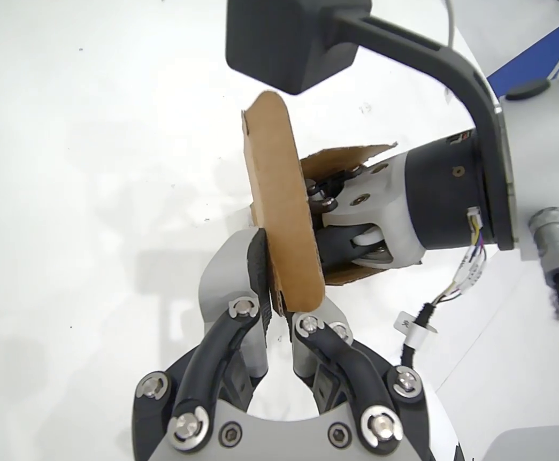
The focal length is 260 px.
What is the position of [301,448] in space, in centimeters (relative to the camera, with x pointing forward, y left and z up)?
(5.0, -0.5, -4.8)

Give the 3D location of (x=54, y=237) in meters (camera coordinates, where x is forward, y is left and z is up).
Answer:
(0.183, 0.164, -0.004)

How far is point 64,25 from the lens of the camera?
0.235m

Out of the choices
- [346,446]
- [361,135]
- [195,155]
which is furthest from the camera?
[361,135]

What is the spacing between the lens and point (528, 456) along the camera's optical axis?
237 mm

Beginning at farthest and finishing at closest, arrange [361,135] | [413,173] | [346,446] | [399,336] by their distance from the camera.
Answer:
[361,135]
[399,336]
[413,173]
[346,446]

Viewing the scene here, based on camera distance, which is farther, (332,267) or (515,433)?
(515,433)

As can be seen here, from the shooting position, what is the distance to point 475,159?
10.0cm

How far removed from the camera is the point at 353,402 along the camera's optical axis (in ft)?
0.194

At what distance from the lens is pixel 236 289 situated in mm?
97

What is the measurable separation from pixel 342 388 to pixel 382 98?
1.362 ft

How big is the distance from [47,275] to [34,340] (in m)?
0.044

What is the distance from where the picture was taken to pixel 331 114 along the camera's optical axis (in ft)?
1.093

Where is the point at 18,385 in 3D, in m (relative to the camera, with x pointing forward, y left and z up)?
(0.145, 0.168, -0.098)

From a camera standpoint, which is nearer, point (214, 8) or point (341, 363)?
point (341, 363)

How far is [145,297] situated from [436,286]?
33.6cm

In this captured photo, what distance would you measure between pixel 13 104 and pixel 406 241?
0.303 metres

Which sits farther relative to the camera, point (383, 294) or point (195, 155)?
point (383, 294)

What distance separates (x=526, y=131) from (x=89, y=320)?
256 mm

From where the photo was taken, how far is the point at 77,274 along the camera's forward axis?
18.1cm

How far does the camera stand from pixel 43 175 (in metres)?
0.192

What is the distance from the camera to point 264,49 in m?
0.089

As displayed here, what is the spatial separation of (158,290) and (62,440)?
0.113 m
